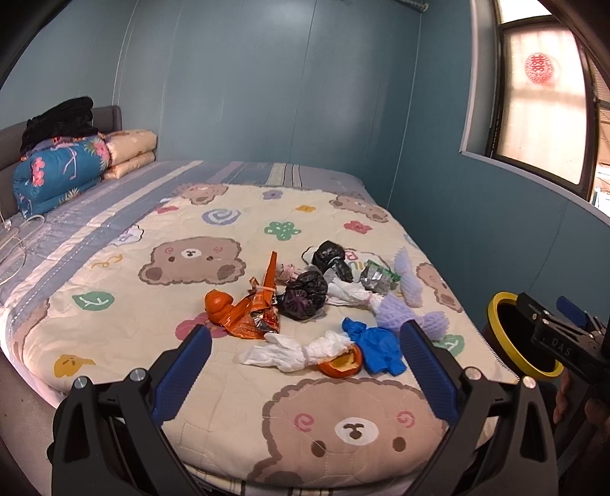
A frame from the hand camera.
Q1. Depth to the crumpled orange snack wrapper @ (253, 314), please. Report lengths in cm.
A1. Roughly 30.9 centimetres.

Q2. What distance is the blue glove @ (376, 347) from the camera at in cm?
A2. Roughly 29.4 centimetres.

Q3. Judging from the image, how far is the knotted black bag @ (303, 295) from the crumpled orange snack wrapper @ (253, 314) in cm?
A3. Roughly 8.6 centimetres.

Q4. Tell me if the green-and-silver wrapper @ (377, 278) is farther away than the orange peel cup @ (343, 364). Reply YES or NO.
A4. YES.

